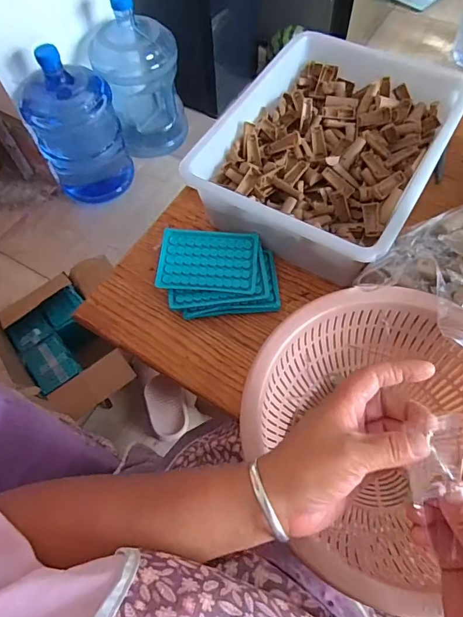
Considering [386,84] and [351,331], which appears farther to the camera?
[386,84]

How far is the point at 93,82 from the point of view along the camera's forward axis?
1.077 m

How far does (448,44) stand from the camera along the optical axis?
1.596 m

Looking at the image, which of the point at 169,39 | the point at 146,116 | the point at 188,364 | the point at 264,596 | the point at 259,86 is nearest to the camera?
the point at 264,596

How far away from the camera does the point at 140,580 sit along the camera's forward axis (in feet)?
0.732

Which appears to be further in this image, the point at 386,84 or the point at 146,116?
the point at 146,116

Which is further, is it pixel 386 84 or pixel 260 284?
pixel 386 84

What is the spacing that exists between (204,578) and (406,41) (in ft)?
6.379

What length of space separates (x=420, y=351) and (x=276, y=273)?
0.212 meters

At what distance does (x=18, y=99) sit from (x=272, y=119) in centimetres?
79.5

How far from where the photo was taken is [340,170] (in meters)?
0.589

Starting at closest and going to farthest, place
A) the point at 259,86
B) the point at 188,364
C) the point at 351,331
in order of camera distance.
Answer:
the point at 351,331 → the point at 188,364 → the point at 259,86

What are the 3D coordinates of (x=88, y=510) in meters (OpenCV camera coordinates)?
(-0.102, 0.143, 0.299)

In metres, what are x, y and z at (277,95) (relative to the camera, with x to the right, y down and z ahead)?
(0.073, -0.335, 0.663)

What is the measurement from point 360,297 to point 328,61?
0.444 m

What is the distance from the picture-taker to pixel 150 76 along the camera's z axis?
1224 mm

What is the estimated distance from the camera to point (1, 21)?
98.6cm

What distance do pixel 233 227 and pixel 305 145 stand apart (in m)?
0.164

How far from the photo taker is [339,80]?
0.663m

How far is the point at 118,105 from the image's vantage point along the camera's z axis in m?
1.247

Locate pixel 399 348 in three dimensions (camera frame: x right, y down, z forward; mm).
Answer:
(198, 47, 491)

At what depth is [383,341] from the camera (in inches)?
19.37

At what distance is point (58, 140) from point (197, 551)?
123.7 cm
